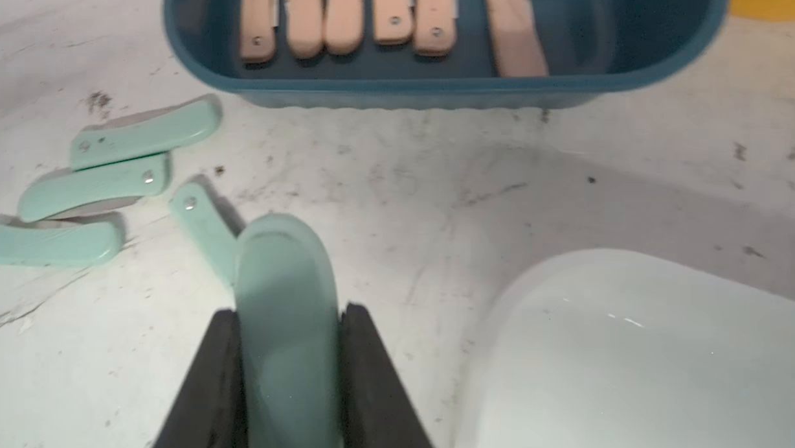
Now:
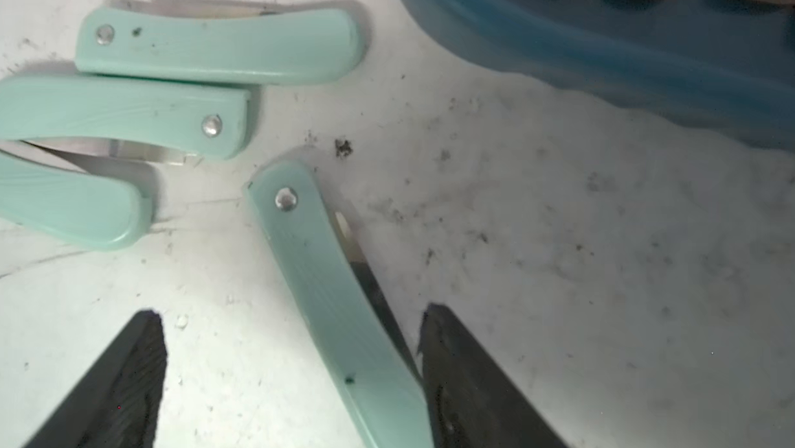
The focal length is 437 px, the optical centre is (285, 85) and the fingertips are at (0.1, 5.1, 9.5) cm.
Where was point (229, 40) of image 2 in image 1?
[150, 130]
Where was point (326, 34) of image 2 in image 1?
[198, 114]
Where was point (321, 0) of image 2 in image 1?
[194, 98]
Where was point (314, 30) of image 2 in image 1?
[192, 114]
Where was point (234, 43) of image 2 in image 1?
[153, 131]
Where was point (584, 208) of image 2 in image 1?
[339, 164]
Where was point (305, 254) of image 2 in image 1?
[203, 228]
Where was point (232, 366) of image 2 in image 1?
[178, 307]
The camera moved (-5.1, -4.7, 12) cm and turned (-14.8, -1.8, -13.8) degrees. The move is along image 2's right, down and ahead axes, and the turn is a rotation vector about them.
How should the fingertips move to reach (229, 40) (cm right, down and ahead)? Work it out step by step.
Same point in image 1: (150, 130)
Lens distortion: small
Corrected for the turn = (150, 130) rotated by (14.8, 1.8, 13.8) degrees = (170, -15)
Shift in x = 170 - 229 = -59 px
Pixels from centre = 170 - 285 = -115 px
Depth = (focal length * move right - pixels from centre * move ahead) / shift = (437 * (-5.1) - (-115) * 12) / (-59) = (-2228.7 - (-1380)) / (-59) = -848.7 / (-59) = 14.4 cm
Right of the camera = (x - centre x) * depth / focal length = (229 - 285) * 14.4 / 437 = -1.8 cm
Down from the camera = (y - centre y) * depth / focal length = (40 - 85) * 14.4 / 437 = -1.5 cm
Offset = (right, down, depth) - fingertips = (-1.8, -1.5, 14.4) - (0.1, 5.1, 9.5) = (-1.9, -6.6, 4.9) cm
Would closing now pinch that exact spot? no
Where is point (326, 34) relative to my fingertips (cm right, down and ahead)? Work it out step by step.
Same point in image 1: (198, 114)
Lens distortion: small
Corrected for the turn = (198, 114) rotated by (14.8, 1.8, 13.8) degrees = (220, -19)
Shift in x = 220 - 326 = -106 px
Pixels from centre = 220 - 285 = -65 px
Depth = (focal length * move right - pixels from centre * move ahead) / shift = (437 * (-5.1) - (-65) * 12) / (-106) = (-2228.7 - (-780)) / (-106) = -1448.7 / (-106) = 13.7 cm
Right of the camera = (x - centre x) * depth / focal length = (326 - 285) * 13.7 / 437 = 1.3 cm
Down from the camera = (y - centre y) * depth / focal length = (34 - 85) * 13.7 / 437 = -1.6 cm
Offset = (right, down, depth) - fingertips = (1.3, -1.6, 13.7) - (0.1, 5.1, 9.5) = (1.2, -6.7, 4.2) cm
Would closing now pinch that exact spot? no
